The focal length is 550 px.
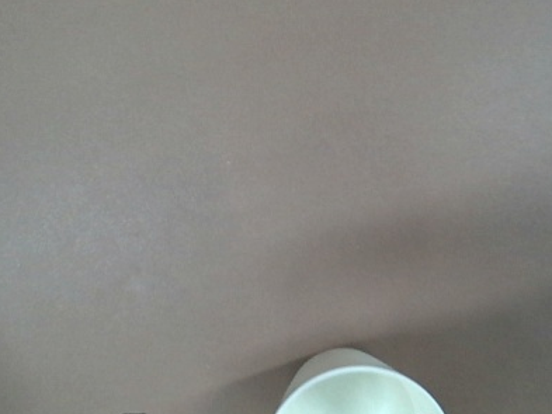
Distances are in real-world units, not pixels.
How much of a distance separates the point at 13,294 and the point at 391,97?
22.6cm

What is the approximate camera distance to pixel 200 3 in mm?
298

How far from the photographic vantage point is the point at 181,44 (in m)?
0.298

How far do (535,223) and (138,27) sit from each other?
0.237 m

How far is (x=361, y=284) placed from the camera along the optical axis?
0.288 meters

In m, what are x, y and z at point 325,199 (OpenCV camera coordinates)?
(0.027, -0.003, 0.291)

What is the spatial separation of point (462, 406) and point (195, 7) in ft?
0.845

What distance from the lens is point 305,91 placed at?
0.294 m

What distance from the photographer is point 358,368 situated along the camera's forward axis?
0.215m

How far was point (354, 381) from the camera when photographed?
284 millimetres

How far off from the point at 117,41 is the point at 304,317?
0.176 meters

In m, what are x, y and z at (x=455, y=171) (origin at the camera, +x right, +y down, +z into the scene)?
(0.097, -0.019, 0.290)

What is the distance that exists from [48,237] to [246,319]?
113mm

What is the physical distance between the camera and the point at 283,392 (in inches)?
11.28

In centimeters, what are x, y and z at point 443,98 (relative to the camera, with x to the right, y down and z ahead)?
(9.0, -5.8, 29.2)

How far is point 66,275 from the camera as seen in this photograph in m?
0.294

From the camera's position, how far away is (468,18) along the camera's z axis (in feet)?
0.964

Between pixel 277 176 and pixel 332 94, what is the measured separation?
0.052 meters
